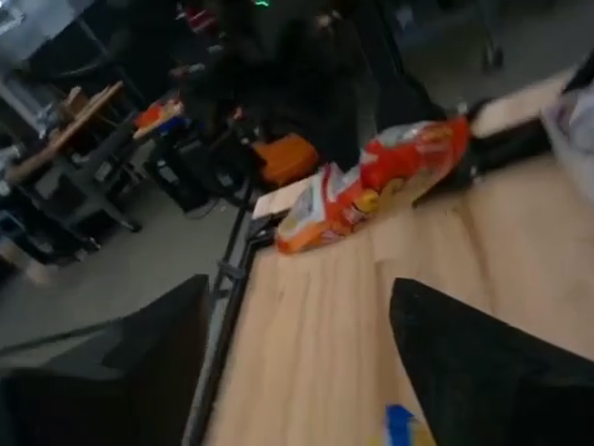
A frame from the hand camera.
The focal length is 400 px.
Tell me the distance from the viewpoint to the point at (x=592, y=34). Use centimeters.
231.1 cm.
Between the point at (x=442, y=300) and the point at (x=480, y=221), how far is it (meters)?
Roughly 0.535 m.
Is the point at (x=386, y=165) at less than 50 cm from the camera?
yes
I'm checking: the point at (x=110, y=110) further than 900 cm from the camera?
no
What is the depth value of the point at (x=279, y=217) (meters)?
Somewhere near 0.830 m.
